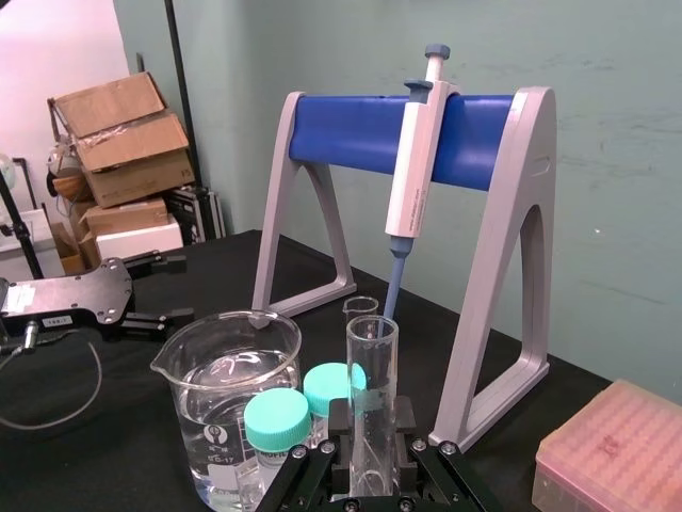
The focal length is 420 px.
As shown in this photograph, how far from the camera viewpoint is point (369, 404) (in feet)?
0.49

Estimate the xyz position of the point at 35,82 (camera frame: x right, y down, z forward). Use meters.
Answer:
(-1.584, -0.922, 2.129)

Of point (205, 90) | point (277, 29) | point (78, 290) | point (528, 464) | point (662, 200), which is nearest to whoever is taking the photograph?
point (528, 464)

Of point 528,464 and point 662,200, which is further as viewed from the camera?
point 662,200

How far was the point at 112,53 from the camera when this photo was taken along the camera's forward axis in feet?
7.45

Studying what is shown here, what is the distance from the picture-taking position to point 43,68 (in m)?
2.13

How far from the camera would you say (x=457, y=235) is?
840 millimetres

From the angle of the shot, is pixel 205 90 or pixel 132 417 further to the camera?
pixel 205 90

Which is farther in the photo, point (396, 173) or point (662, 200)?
point (662, 200)

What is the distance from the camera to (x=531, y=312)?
38.8cm

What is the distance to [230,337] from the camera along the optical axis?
0.33 m

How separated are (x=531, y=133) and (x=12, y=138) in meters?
2.68

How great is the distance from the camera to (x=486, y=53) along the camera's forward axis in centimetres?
70.1

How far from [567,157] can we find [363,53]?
503 mm

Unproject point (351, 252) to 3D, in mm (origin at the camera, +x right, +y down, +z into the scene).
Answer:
(16, -28, 1135)

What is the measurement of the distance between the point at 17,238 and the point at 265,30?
2.763ft

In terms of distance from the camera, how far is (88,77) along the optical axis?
2245 millimetres

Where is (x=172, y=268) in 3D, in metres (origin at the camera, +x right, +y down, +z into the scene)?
(-0.178, 0.006, 0.430)

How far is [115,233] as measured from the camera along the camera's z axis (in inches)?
65.62

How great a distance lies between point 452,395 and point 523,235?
5.57 inches

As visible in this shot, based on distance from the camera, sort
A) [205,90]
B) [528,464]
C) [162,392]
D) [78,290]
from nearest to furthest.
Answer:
[528,464], [78,290], [162,392], [205,90]

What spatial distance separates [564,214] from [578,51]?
0.784ft

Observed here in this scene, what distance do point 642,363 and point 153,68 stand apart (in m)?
2.22
